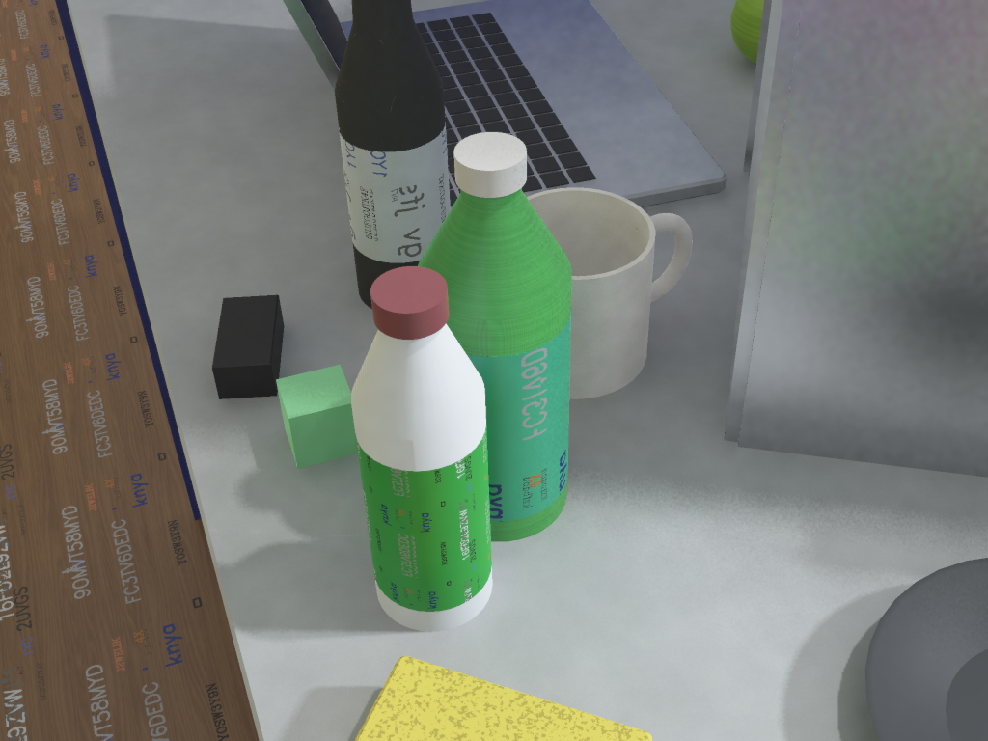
[INFO] nearer of the bottle at 423,457 and the block at 317,416: bottle
[INFO] closest between point 777,47 and point 595,309: point 777,47
[INFO] point 360,318 distance to camera (inches): 30.1
[INFO] point 855,135 camera range (inches): 21.4
[INFO] point 601,670 camera range (inches): 22.5
